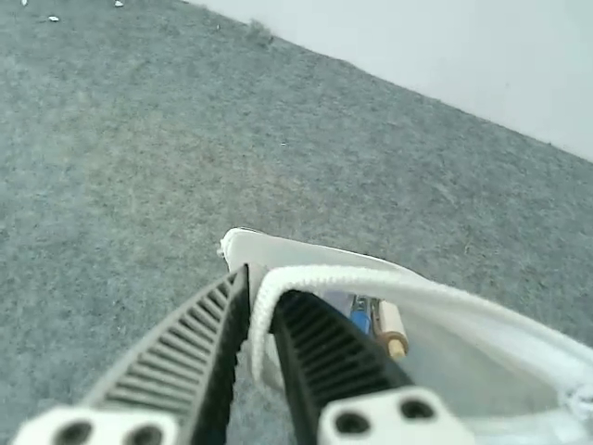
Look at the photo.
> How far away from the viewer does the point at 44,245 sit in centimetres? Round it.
around 28 cm
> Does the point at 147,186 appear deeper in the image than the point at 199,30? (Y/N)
N
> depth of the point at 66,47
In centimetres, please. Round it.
around 38 cm
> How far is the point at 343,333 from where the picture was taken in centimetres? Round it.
around 10 cm
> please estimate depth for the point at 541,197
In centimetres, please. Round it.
around 36 cm
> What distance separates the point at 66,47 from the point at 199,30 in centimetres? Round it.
around 12 cm
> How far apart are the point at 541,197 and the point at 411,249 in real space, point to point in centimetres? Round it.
around 14 cm
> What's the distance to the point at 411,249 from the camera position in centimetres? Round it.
around 32 cm
